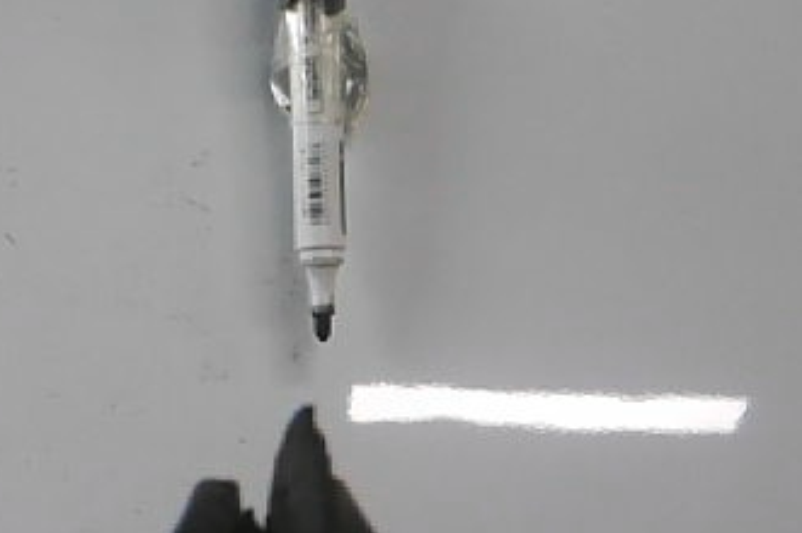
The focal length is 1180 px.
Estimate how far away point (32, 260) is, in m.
0.360
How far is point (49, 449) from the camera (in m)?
0.351
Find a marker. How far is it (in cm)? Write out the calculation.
Location: (318, 54)
Opposite edges: (282, 106), (362, 106)
Apparent size = 362 − 282 = 80 px
Physical size ≈ 2.5 cm
Depth = focal length × physical size / apparent size = 1180 × 2.5 / 80 = 36.9 cm
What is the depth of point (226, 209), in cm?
36.3
